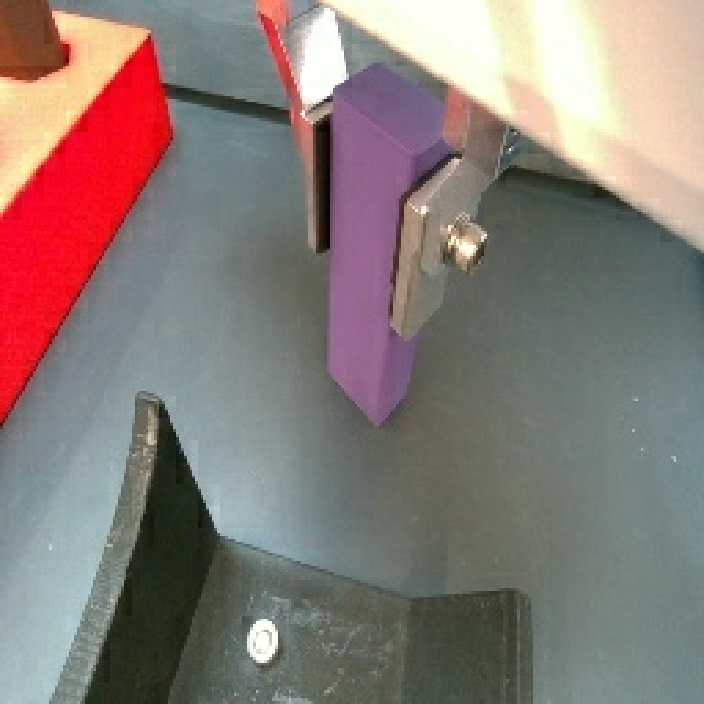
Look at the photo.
The camera's distance to the spot at pixel (532, 235) is greater than its distance to the spot at pixel (350, 312) by 8.3 centimeters.
Taking the bar at (383, 254) as the reference, the spot at pixel (207, 94) is farther away by 15.8 centimeters.
From the viewpoint of this photo, the spot at pixel (292, 633) is 14.1 centimeters away.
The spot at pixel (504, 378) sits 20.1 centimeters from the camera.
Along the camera's viewing axis, the spot at pixel (350, 490) is 17.3 centimeters out.
